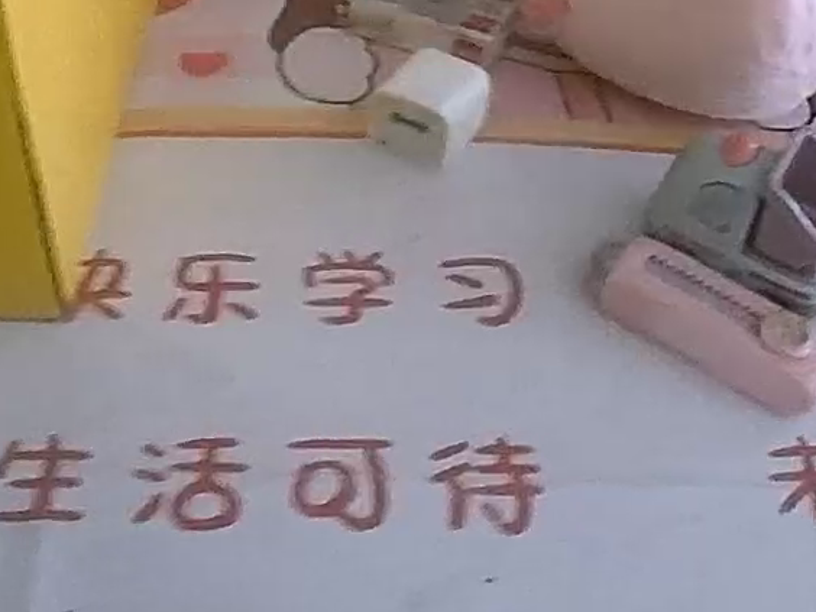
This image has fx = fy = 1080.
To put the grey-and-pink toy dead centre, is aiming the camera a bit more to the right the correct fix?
yes

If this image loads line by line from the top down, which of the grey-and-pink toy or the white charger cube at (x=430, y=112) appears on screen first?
the white charger cube

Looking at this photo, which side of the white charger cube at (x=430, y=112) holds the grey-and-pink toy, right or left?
right

